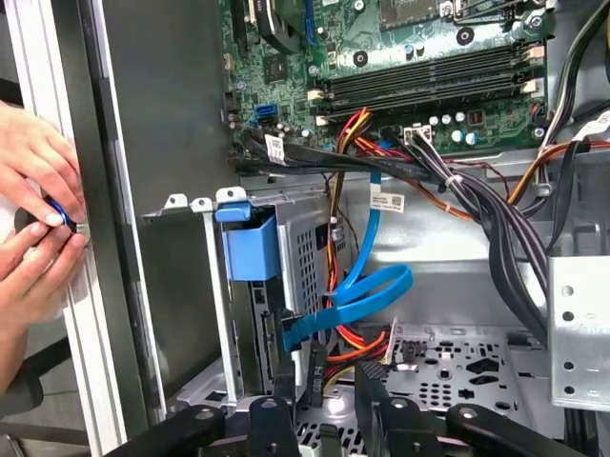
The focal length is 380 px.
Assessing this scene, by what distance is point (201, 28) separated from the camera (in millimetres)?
303

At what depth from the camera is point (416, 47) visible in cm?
27.3

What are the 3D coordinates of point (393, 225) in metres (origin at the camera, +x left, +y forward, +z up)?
(-0.076, 0.319, 0.006)

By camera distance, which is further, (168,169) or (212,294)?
(212,294)

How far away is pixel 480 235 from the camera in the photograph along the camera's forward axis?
29.5 centimetres

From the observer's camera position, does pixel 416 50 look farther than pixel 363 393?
Yes

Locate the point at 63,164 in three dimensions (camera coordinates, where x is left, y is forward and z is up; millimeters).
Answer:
(257, 402, 74)

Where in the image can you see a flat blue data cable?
[366, 285]

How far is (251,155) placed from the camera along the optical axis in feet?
0.969

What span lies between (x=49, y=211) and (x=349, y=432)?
364mm

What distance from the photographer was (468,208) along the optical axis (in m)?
0.217

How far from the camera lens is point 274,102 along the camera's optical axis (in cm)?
32.0

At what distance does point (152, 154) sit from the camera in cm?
23.1

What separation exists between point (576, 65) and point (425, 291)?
0.190 metres

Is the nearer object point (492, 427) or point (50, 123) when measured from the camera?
point (492, 427)

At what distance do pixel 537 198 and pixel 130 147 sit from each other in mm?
249

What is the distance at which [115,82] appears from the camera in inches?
7.89

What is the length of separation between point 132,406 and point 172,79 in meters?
0.210
